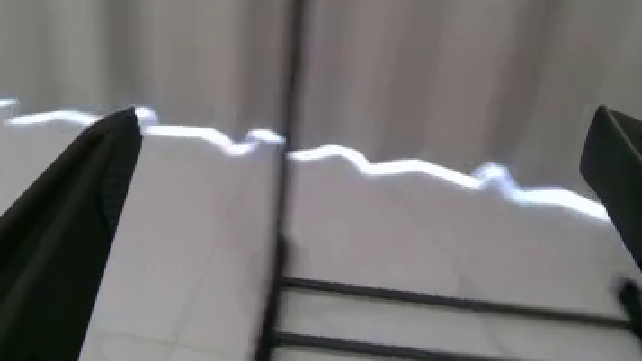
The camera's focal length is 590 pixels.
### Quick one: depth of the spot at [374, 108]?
Depth: 1.37m.

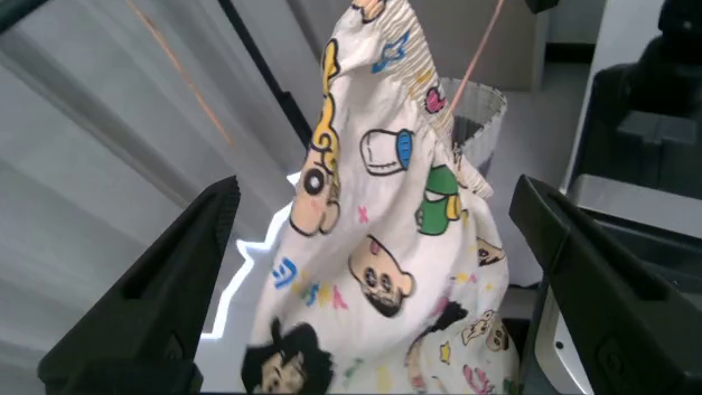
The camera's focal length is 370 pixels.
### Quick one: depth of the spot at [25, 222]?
Depth: 0.83m.

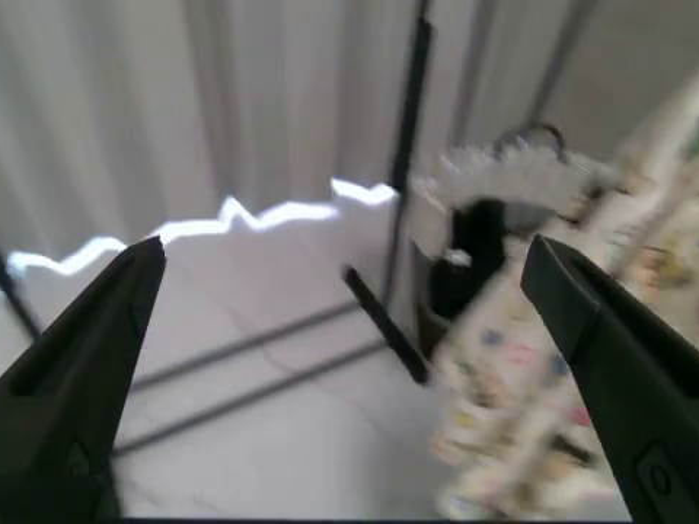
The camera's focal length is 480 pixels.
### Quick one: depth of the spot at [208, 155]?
Depth: 1.18m.

